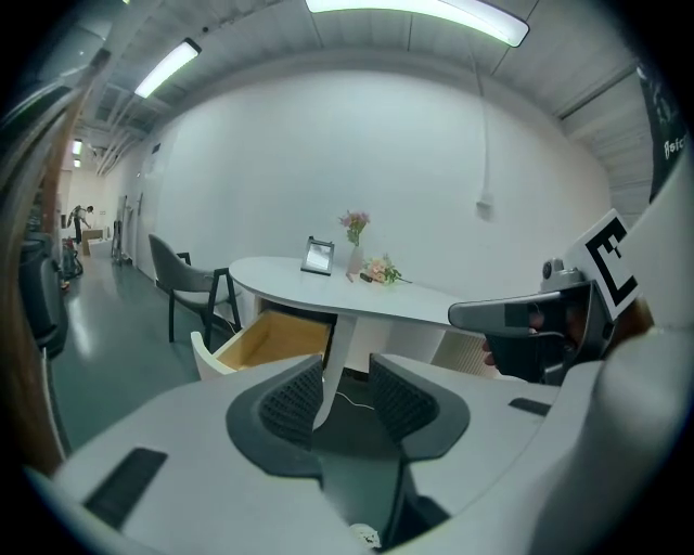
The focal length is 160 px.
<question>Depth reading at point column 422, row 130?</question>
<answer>0.757 meters</answer>
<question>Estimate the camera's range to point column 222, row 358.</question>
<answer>0.295 meters</answer>
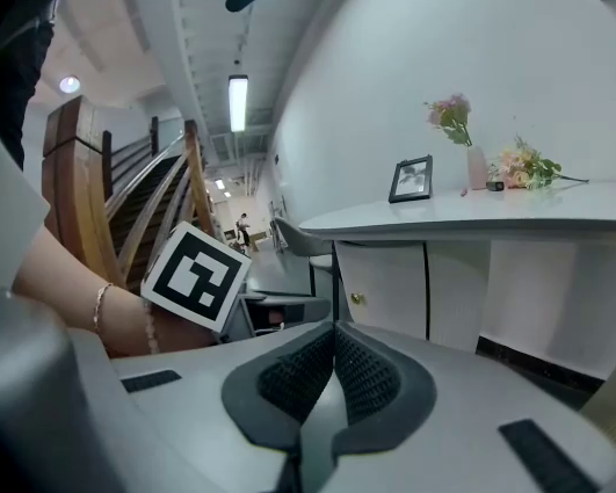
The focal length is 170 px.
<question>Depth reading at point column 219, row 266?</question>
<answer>0.134 meters</answer>
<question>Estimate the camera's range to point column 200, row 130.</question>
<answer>2.386 meters</answer>
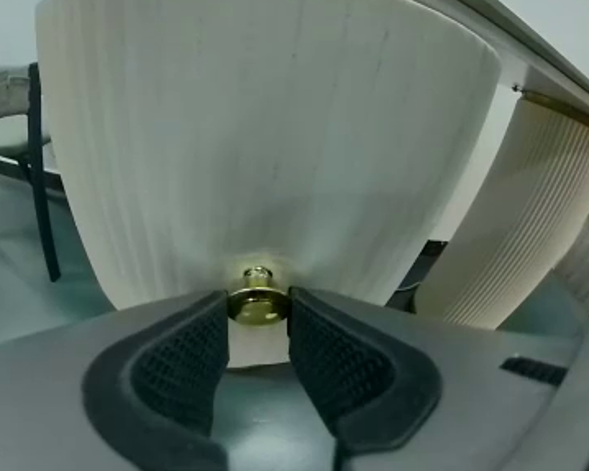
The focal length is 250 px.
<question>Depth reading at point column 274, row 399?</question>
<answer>0.612 meters</answer>
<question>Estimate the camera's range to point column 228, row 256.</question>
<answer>0.115 meters</answer>
